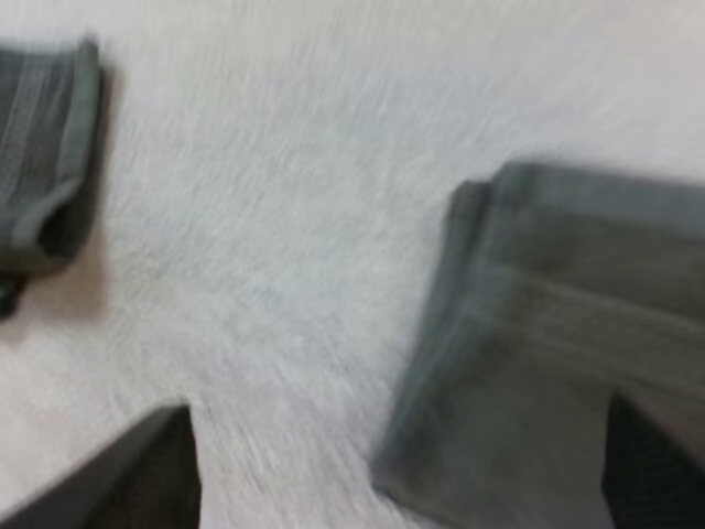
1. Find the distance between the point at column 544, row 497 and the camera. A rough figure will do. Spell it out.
Eleven inches.
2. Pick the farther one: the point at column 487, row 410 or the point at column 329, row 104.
The point at column 329, row 104.
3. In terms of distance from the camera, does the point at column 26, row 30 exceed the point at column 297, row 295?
Yep.
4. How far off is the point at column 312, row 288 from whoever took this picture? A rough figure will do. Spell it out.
Thirteen inches.
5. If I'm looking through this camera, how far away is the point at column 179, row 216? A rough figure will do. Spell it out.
Fifteen inches.
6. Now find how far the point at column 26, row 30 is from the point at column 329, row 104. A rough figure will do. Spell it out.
Nine inches.
